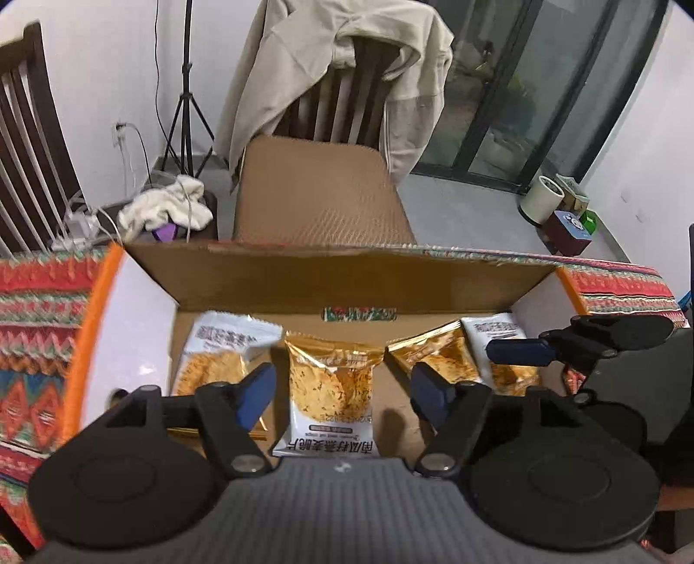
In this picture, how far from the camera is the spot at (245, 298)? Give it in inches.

8.1 inches.

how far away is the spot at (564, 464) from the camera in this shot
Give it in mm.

48 millimeters.

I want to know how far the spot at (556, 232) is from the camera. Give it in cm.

159.2 centimeters.

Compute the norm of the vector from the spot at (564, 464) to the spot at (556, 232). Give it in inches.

78.3 inches.

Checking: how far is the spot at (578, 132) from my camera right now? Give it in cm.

167.3 centimeters.

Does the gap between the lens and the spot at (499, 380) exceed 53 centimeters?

No.

